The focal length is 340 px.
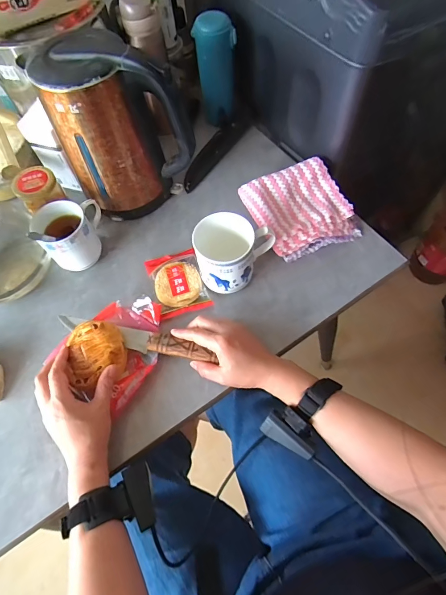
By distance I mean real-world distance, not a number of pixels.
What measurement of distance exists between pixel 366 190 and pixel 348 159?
120 mm

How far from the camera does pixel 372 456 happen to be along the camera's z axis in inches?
14.71

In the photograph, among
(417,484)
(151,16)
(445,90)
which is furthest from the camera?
(445,90)

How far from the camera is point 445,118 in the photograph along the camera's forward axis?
2.565ft

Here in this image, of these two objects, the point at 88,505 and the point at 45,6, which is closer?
the point at 88,505

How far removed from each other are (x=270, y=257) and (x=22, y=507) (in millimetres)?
481

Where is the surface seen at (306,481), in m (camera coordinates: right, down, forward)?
(0.117, 0.259, 0.483)

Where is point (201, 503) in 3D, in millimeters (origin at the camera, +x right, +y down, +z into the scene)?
(-33, 322, 537)

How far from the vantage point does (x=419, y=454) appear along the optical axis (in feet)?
1.152

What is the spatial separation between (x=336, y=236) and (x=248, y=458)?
392 mm

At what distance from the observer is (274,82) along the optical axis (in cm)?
60.1

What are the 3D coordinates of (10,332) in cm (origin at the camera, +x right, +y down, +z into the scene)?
(-33.1, 5.4, 53.5)

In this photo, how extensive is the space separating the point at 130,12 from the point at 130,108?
0.609ft

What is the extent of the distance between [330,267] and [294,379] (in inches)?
8.61

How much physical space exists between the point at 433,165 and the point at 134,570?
3.520 feet

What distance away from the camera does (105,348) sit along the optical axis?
0.456 m

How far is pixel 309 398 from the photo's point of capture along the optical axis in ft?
1.371

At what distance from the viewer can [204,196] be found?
62.7cm

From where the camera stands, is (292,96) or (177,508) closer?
(177,508)

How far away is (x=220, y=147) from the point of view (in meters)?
0.667

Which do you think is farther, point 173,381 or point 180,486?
point 180,486

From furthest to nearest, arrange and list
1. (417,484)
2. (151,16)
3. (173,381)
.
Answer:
(151,16) → (173,381) → (417,484)

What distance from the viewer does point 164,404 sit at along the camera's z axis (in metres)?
0.475
